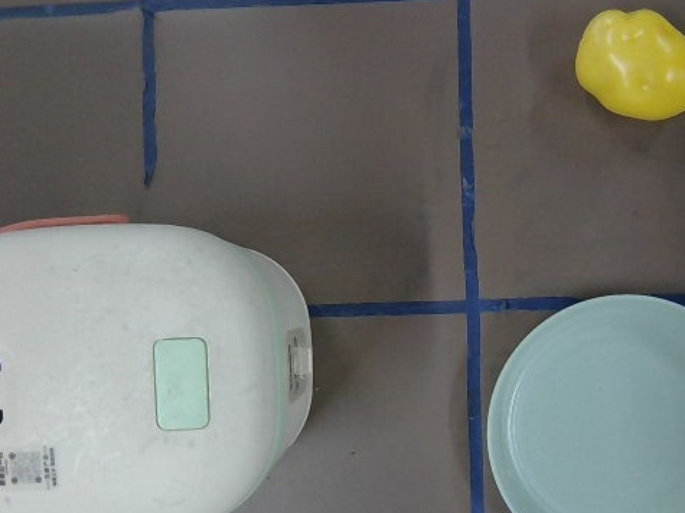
Q1. Please tell me how long the button seen at (182, 369) is. Report lengths in centimeters. Round it. Leave out the unit.
A1. 4

